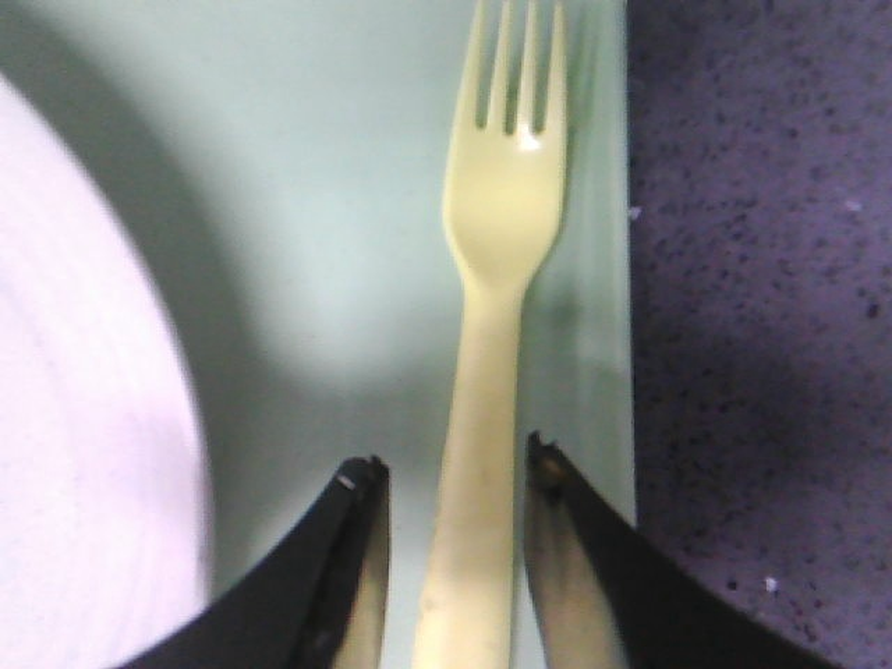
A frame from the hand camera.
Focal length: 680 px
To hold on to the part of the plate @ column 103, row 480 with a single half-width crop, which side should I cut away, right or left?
right
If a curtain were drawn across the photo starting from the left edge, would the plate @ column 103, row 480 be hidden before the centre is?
yes
